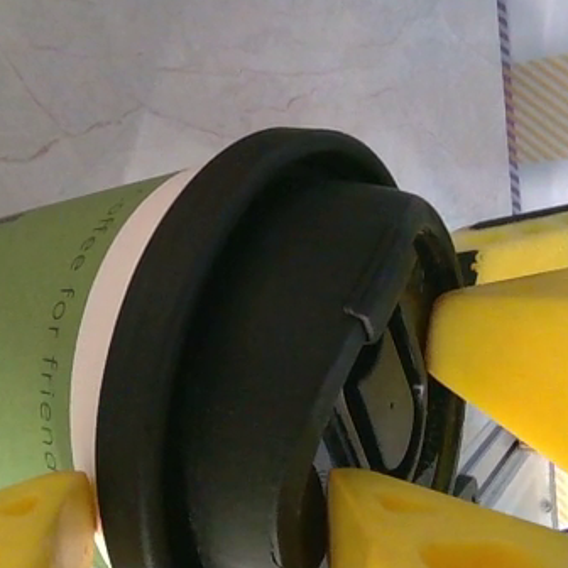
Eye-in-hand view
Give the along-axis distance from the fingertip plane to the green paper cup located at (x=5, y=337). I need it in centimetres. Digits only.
2.8
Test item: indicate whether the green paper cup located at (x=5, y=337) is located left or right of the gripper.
left
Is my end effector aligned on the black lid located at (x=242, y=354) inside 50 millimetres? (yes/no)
Yes.
